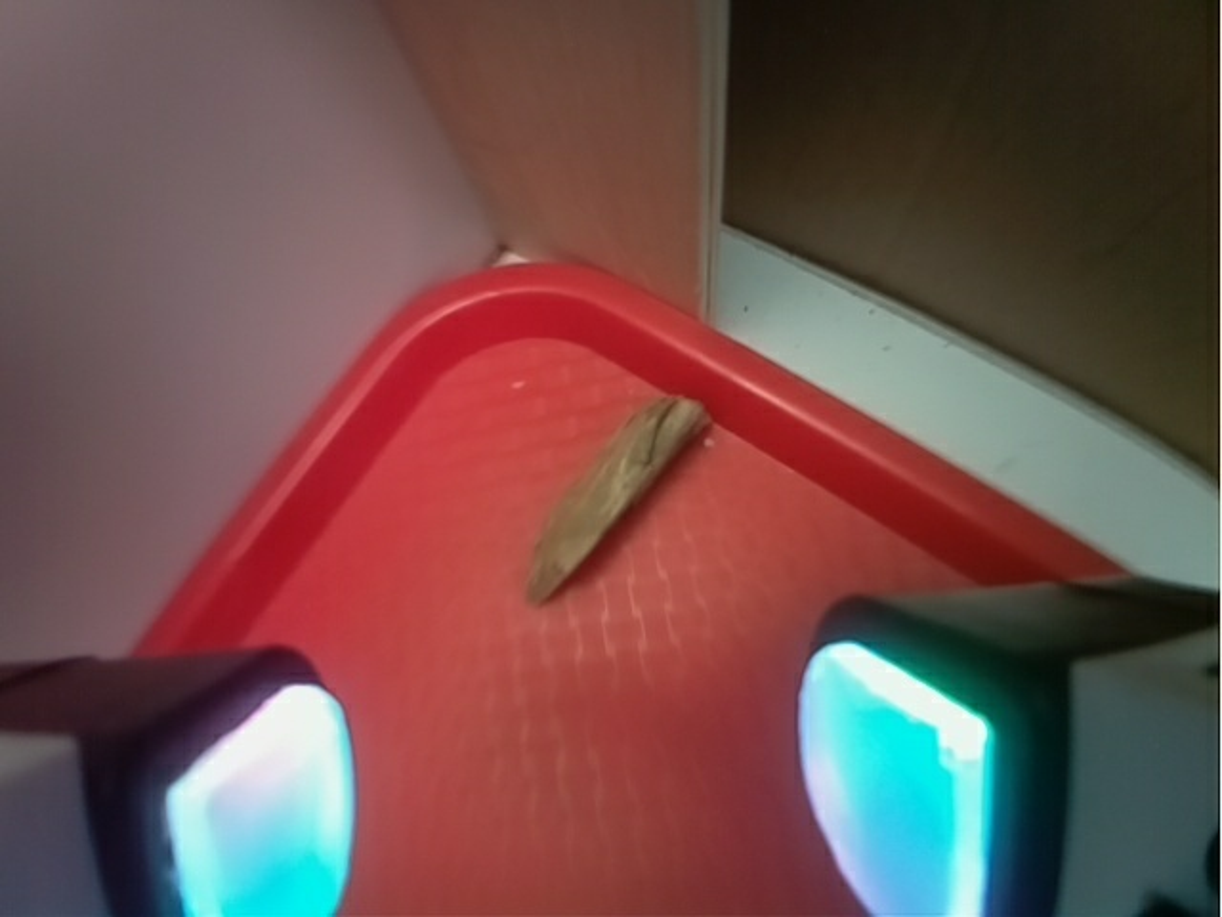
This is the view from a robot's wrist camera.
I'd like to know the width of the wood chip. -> 0.5 inches
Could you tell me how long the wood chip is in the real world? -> 2.4 inches
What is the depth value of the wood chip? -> 6.2 inches
